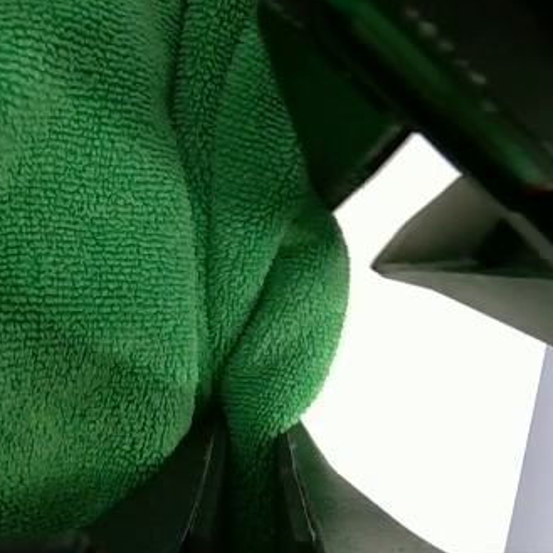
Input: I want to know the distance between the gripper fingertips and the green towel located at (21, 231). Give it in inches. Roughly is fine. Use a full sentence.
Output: Measured from the fingertips, the green towel located at (21, 231) is 3 in away.
